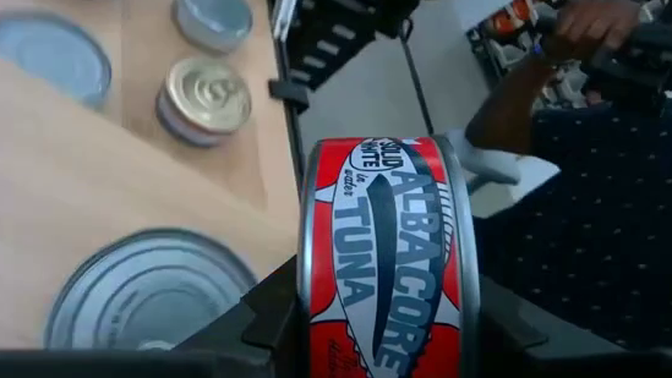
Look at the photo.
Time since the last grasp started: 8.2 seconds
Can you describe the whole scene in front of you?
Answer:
A red can labelled as albacore tuna is between my dark gripper fingers in the foreground. Several other round metal cans sit on a light wooden surface to the left. On the right, a person in dark clothing with small spots is near some black equipment, with a cluttered area behind.
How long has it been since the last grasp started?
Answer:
It has been 8.2 seconds since the last grasp started.
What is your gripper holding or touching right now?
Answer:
A can of albacore tuna
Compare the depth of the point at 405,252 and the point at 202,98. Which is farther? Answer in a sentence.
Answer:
In terms of distance to the camera, between the point at 405,252 and the point at 202,98 the larger belongs to the point at 202,98.
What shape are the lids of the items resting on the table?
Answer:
Round
